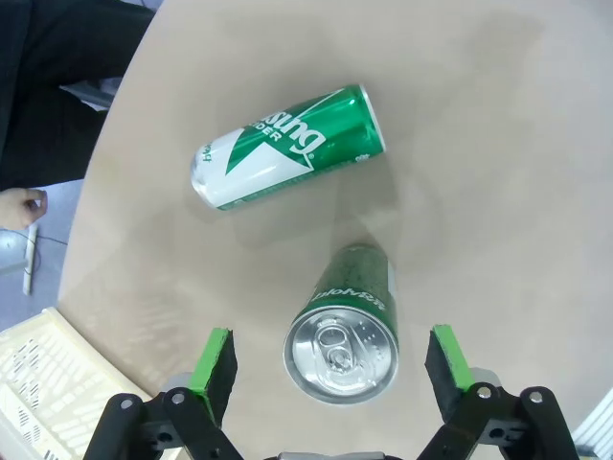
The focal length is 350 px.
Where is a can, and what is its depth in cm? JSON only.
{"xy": [330, 131], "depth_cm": 20.8}
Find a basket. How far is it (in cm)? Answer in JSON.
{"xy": [58, 383], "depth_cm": 29.0}
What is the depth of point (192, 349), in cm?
32.3
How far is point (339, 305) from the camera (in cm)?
14.3
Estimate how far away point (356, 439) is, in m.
0.301
